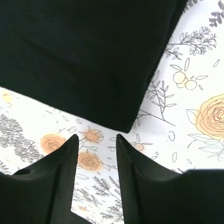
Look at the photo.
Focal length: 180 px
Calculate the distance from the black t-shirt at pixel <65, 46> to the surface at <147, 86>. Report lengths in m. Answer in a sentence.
The black t-shirt at pixel <65, 46> and the surface at <147, 86> are 0.074 m apart.

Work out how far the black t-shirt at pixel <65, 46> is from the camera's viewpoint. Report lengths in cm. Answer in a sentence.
Measured from the camera, the black t-shirt at pixel <65, 46> is 14.7 cm away.

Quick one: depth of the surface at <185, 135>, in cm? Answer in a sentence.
From where the picture was taken, the surface at <185, 135> is about 16.6 cm away.

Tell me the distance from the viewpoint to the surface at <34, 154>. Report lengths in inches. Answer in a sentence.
The range from the camera to the surface at <34, 154> is 9.0 in.

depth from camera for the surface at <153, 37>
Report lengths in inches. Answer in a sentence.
The camera is separated from the surface at <153, 37> by 5.1 in.

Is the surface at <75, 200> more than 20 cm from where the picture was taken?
yes

